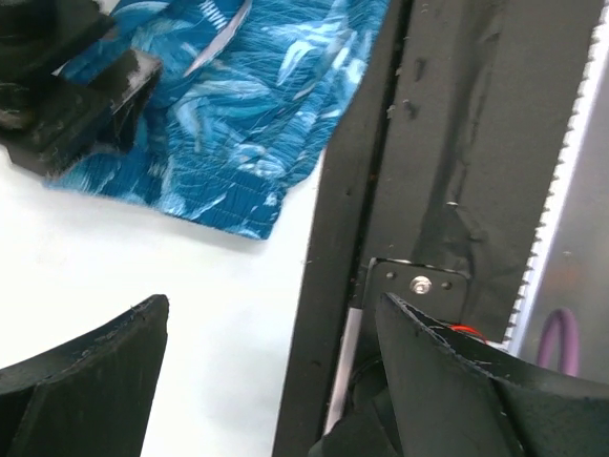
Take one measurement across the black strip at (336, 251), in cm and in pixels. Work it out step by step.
Real size: about 3.9 cm
Edges: (310, 246), (358, 256)
Size in pixels = sqrt((358 - 310)^2 + (256 - 246)^2) = 49 px
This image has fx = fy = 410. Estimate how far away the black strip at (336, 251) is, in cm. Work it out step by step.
Depth = focal length * real size / size in pixels = 410 * 3.9 / 49 = 32.6 cm
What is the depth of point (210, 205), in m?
0.262
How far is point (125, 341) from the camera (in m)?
0.108
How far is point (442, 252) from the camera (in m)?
0.301
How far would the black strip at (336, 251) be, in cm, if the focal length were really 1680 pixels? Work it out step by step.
Depth = focal length * real size / size in pixels = 1680 * 3.9 / 49 = 133.7 cm
